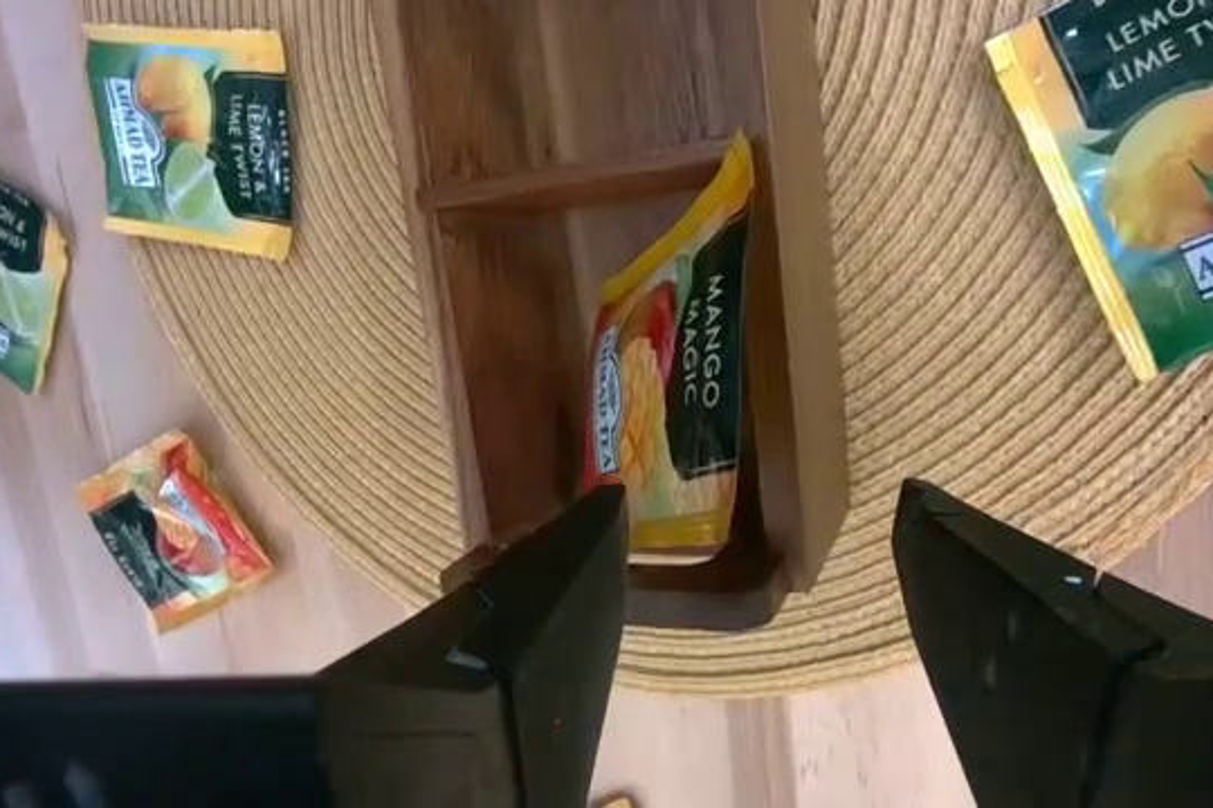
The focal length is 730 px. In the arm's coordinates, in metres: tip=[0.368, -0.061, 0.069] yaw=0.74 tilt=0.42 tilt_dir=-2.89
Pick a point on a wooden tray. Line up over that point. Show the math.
Wooden tray: pixel (571, 102)
Spot straight below the gripper: (827, 463)
Offset right in the picture ≈ -0.071 m
Offset up in the picture ≈ 0.078 m
Picture right, in the arm's axes = (cos(yaw), sin(yaw)) = (cos(0.74), sin(0.74)) = (0.738, 0.674)
Picture up, in the arm's axes = (-sin(yaw), cos(yaw)) = (-0.674, 0.738)
Move = offset right · picture right + offset up · picture up = -0.071 · (0.738, 0.674) + 0.078 · (-0.674, 0.738) = (-0.105, 0.010) m
Goal = tip + move = (0.368, -0.061) + (-0.105, 0.010) = (0.263, -0.051) m
Length of the move = √((-0.105)² + 0.010²) = 0.105 m
Lined up to begin with (within 0.02 m)? 0.105 ≥ 0.02, so no
